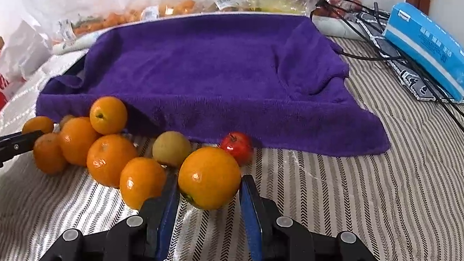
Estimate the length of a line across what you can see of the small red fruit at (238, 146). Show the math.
Actual size ≈ 2.3 cm
Endpoints: (227, 135), (251, 158)
Size in pixels = √((251 − 227)² + (158 − 135)²) = 33 px
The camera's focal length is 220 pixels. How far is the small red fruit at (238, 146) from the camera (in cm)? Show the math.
Depth = focal length × actual size ÷ size in pixels = 220 × 2.3 ÷ 33 = 15.3 cm
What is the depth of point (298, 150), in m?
0.154
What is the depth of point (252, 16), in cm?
28.4
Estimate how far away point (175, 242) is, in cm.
11.8
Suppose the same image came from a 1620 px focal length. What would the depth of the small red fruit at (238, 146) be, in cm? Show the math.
Depth = focal length × actual size ÷ size in pixels = 1620 × 2.3 ÷ 33 = 112.9 cm
